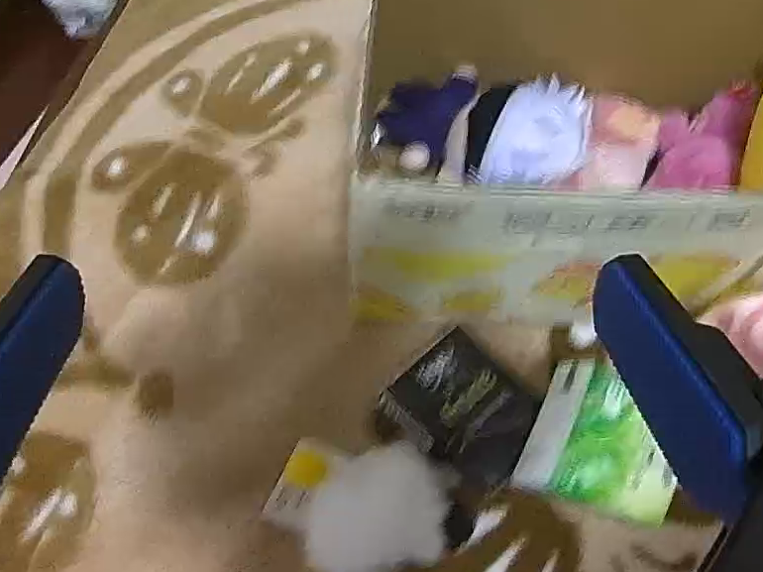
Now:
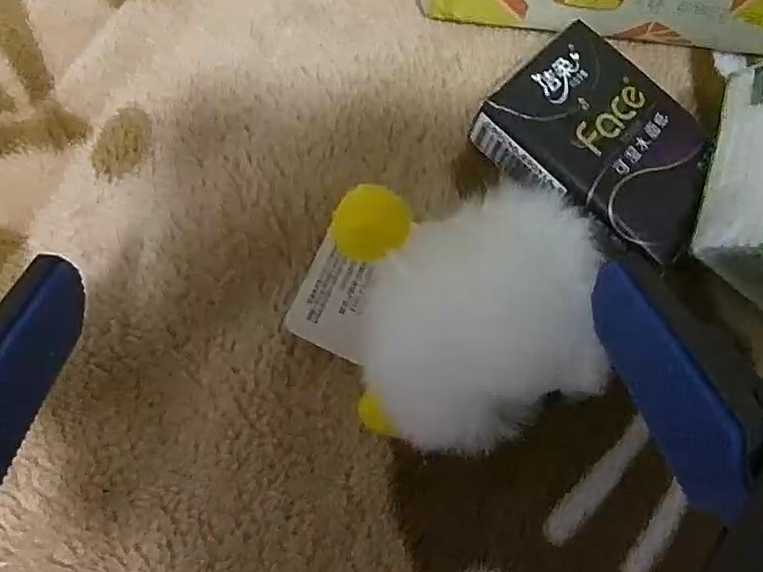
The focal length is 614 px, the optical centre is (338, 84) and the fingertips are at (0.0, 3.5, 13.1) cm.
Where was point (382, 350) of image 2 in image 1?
[311, 537]
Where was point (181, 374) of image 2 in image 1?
[196, 539]
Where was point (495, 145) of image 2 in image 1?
[393, 412]
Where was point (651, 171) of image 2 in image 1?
[488, 434]
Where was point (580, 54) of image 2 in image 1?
[451, 355]
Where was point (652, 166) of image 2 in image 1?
[490, 431]
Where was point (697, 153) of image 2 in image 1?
[524, 420]
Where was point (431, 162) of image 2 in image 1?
[355, 418]
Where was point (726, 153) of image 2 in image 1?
[541, 423]
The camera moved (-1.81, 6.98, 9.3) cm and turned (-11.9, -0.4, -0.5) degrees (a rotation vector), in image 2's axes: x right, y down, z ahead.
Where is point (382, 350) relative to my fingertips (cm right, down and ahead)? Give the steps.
Match in image 1: (311, 537)
Lens distortion: too large to triangulate
Depth ≈ 11.2 cm
Right of the camera ≈ 0.9 cm
Down from the camera ≈ 5.2 cm
Offset = (right, down, depth) − fingertips = (0.9, 5.2, 11.2) − (0.0, 3.5, 13.1) = (0.9, 1.7, -1.9) cm
Between the fingers? maybe
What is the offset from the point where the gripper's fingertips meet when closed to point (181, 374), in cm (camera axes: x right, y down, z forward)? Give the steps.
Match in image 1: (196, 539)
Lens distortion: too large to triangulate
Depth ≈ 14.4 cm
Right of the camera ≈ -4.1 cm
Down from the camera ≈ 7.6 cm
Offset = (right, down, depth) − fingertips = (-4.1, 7.6, 14.4) − (0.0, 3.5, 13.1) = (-4.1, 4.1, 1.3) cm
Between the fingers? no
